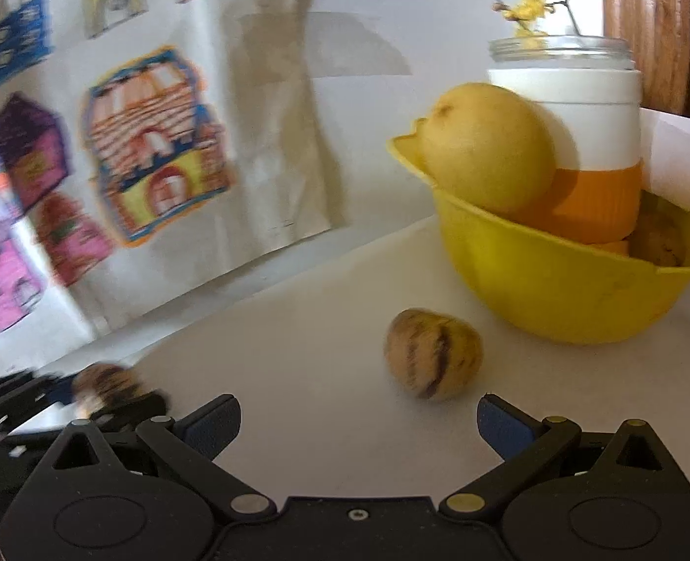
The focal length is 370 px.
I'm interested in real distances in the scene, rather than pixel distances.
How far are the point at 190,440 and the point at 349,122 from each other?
215 mm

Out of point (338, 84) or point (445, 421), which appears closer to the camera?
point (445, 421)

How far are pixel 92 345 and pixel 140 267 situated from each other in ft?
0.257

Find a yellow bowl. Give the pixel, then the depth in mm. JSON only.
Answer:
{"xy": [551, 285], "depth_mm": 143}

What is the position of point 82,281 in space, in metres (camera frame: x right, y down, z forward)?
(-0.168, -0.003, 0.192)

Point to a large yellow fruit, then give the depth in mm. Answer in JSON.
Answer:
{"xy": [487, 148], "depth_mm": 118}

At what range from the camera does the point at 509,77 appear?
0.445ft

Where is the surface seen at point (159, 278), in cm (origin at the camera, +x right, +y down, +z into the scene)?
(-12.2, -0.3, 22.1)

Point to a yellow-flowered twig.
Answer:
(526, 9)

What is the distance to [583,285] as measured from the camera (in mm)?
132

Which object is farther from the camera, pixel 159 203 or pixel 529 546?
pixel 159 203

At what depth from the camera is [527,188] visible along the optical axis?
0.408ft

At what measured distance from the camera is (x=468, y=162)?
0.125 meters

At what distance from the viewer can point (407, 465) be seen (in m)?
0.160

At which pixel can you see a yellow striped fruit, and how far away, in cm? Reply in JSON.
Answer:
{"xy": [432, 354], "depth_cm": 16.0}

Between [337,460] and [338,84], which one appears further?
[338,84]

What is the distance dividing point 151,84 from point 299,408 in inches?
7.84

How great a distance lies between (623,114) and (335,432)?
21.3 cm

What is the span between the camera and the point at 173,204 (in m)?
0.203

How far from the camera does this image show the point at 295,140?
0.221 metres

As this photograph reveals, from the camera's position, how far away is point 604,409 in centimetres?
15.4
